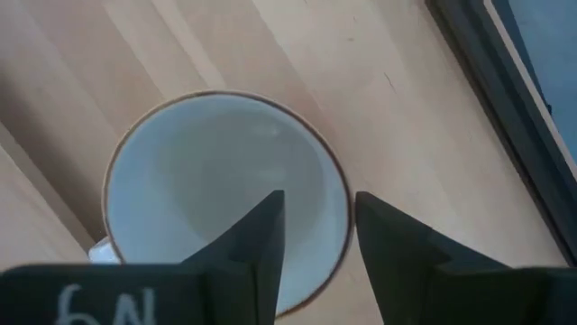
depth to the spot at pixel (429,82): 194 mm
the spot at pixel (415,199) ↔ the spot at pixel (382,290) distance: 148 mm
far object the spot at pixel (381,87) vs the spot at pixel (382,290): The spot at pixel (381,87)
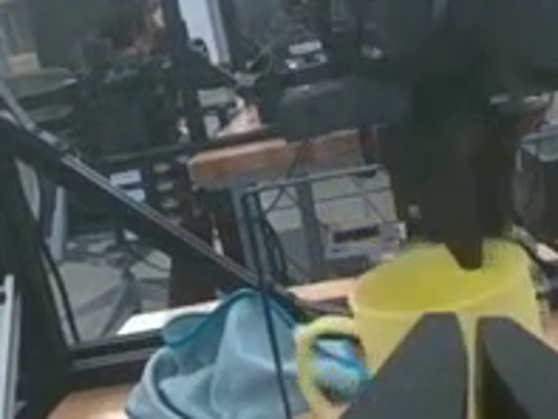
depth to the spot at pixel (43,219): 782 mm
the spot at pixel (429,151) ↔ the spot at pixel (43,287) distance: 418 mm
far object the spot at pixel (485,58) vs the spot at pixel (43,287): The spot at pixel (43,287)
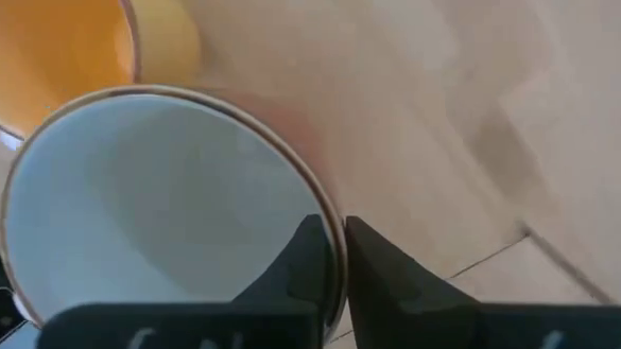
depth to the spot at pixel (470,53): 246 mm
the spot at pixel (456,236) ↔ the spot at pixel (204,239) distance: 199 mm
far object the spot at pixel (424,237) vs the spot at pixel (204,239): The spot at pixel (424,237)
